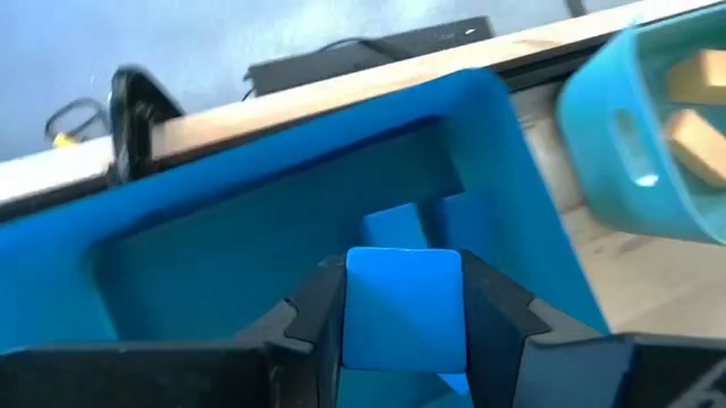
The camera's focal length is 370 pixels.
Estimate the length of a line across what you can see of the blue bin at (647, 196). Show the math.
True size ≈ 13.3 cm
Edges: (641, 27), (641, 232)
Size in pixels = 232 − 27 = 205 px
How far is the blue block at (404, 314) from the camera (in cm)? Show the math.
True size ≈ 2.9 cm
Edges: (403, 371), (407, 250)
Size in pixels = √((407 − 403)² + (371 − 250)²) = 121 px
Distance from the camera = focal length × true size ÷ size in pixels = 370 × 2.9 ÷ 121 = 8.9 cm
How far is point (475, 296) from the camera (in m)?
0.082
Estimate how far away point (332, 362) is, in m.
0.080
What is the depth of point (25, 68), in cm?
97.1
